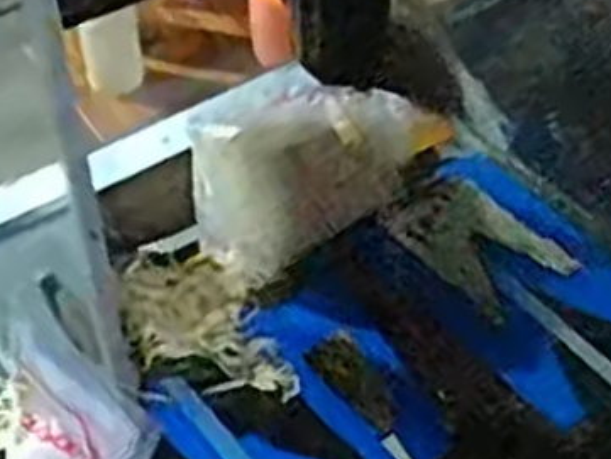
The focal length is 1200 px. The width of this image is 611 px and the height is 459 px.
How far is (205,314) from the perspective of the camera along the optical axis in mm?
716

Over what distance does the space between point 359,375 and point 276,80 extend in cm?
27.9

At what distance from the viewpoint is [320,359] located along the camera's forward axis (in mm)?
743

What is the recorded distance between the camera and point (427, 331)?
0.753 m

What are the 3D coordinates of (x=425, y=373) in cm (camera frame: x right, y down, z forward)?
(7.5, 8.9, 73.8)

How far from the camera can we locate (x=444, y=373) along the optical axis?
73.7 centimetres

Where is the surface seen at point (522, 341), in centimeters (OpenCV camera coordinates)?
(13.5, 7.0, 73.9)

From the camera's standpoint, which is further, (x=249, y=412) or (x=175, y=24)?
(x=175, y=24)

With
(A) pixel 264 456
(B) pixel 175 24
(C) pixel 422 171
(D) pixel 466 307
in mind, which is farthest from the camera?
(B) pixel 175 24

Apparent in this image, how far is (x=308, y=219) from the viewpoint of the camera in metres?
0.774

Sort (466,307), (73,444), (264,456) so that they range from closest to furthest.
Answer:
(73,444)
(264,456)
(466,307)

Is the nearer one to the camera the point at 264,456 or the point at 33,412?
the point at 33,412

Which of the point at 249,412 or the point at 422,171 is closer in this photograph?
the point at 249,412

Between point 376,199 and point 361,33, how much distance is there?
0.164 meters

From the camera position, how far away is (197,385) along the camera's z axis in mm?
710

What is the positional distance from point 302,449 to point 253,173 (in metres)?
0.176

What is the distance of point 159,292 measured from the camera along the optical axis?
70.6 cm

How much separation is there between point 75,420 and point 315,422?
186 millimetres

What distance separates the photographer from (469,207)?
828 millimetres

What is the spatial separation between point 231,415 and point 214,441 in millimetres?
22

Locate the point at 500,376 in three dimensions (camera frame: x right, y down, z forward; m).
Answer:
(0.120, 0.091, 0.729)

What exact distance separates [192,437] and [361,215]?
193 millimetres

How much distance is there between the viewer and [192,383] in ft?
2.322
